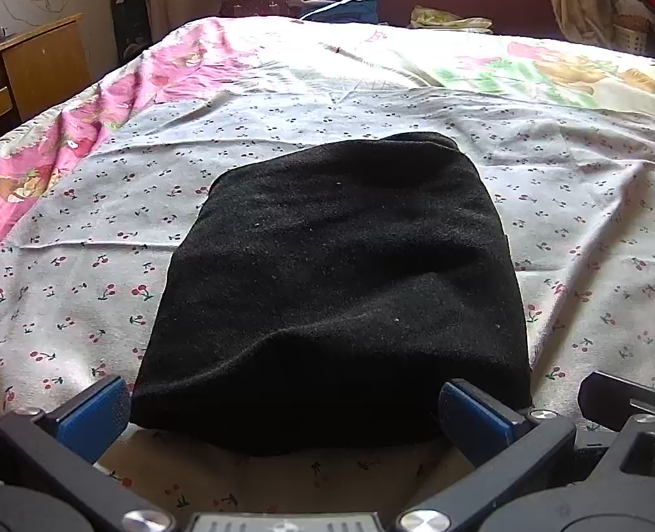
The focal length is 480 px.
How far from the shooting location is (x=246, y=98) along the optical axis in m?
0.642

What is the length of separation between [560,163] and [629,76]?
518mm

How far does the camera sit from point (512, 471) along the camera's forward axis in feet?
0.242

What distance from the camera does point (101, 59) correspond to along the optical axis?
78.77 inches

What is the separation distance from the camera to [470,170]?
0.294m

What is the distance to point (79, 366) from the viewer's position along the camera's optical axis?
26.0 centimetres

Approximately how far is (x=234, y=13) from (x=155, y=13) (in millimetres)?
531

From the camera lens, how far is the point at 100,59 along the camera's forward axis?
1988 millimetres

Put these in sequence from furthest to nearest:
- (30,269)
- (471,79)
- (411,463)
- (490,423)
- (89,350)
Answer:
(471,79) → (30,269) → (89,350) → (411,463) → (490,423)

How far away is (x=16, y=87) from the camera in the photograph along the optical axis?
102.3cm

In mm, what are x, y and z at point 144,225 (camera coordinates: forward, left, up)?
(388, 156, 35)

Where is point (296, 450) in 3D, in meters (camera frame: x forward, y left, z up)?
(0.225, 0.014, -0.092)

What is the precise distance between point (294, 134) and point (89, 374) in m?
0.365

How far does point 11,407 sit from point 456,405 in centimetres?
24.6

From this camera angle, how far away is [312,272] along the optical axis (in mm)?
253

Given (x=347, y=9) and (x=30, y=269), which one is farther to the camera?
(x=347, y=9)

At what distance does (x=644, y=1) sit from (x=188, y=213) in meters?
2.067

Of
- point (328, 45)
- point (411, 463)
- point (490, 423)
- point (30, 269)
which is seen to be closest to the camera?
point (490, 423)

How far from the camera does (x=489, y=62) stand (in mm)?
791

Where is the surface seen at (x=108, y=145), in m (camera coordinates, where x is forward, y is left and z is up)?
(0.536, 0.270, 0.151)

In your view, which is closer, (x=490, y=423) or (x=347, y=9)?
(x=490, y=423)

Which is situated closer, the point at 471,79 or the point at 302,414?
the point at 302,414

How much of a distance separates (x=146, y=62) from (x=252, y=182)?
0.806m
